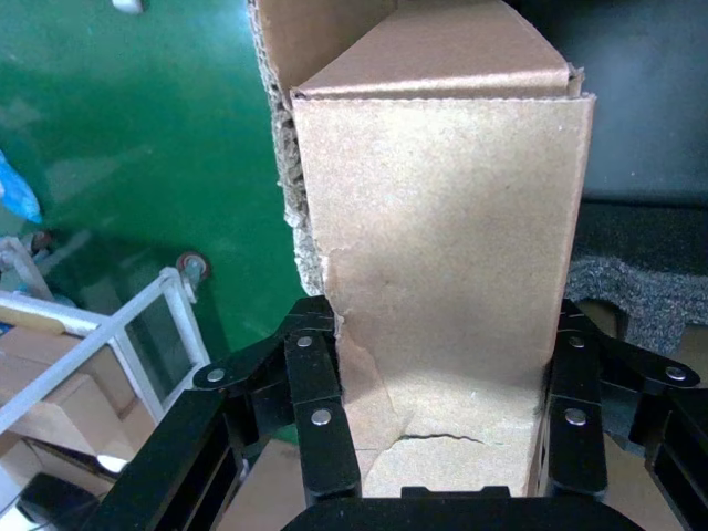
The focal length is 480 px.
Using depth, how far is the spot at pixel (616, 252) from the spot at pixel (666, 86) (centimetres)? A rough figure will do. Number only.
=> 13
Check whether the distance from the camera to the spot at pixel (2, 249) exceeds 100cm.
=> Yep.
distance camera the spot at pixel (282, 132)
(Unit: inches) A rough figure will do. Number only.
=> 7
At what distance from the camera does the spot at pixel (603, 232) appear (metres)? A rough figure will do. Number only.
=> 0.37
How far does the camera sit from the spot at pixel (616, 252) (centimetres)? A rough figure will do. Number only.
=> 35
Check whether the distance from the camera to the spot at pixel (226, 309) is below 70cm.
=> Nope.
